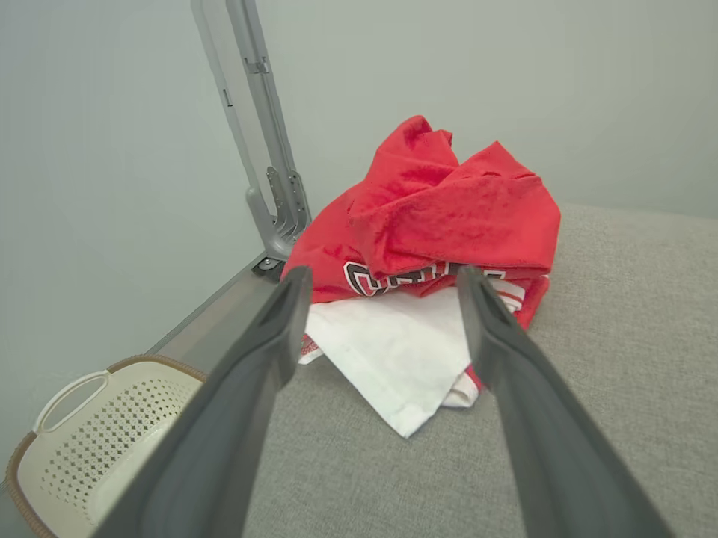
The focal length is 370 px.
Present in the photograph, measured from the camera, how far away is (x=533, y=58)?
0.522 meters

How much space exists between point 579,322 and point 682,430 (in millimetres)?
91

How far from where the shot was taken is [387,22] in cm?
56.4

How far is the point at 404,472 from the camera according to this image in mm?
206

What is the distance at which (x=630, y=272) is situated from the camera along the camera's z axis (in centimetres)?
30.0

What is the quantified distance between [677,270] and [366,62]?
54.2 cm

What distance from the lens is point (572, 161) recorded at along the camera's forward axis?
1.910 feet

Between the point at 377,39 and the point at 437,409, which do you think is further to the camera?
the point at 377,39

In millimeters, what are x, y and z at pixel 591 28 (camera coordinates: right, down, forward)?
(325, -336, 477)

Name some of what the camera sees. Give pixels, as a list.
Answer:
- red garment [434,216]

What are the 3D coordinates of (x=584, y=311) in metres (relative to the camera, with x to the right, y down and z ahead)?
(0.173, 0.033, 0.274)

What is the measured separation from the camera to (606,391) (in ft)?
0.719

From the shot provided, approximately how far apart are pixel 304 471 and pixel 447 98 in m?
0.585

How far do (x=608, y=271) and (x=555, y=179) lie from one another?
0.362 meters

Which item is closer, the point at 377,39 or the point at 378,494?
the point at 378,494

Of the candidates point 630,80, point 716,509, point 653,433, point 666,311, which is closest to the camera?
point 716,509

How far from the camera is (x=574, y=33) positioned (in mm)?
486

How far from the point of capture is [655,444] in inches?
7.49
